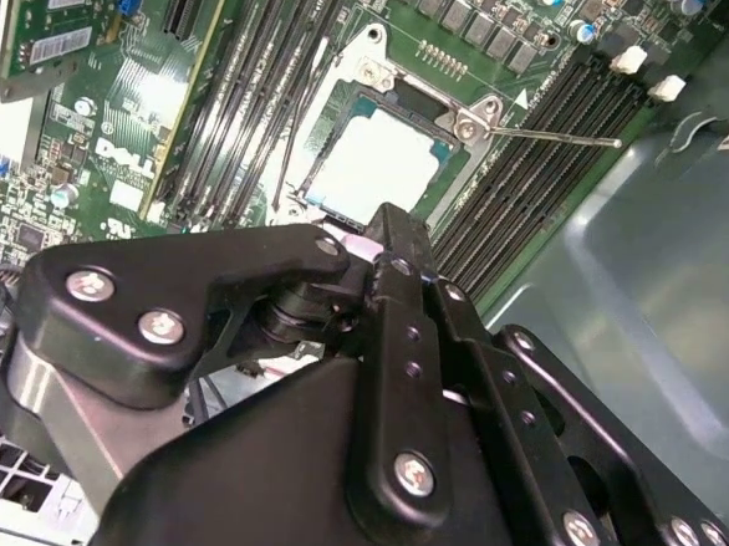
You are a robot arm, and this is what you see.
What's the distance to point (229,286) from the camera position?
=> about 87 millimetres
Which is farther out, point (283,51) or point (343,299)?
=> point (283,51)
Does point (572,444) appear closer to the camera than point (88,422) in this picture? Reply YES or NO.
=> NO
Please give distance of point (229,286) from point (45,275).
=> about 29 millimetres
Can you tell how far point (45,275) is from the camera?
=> about 65 millimetres
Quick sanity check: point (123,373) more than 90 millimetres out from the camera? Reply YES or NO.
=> NO
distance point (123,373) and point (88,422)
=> about 7 millimetres
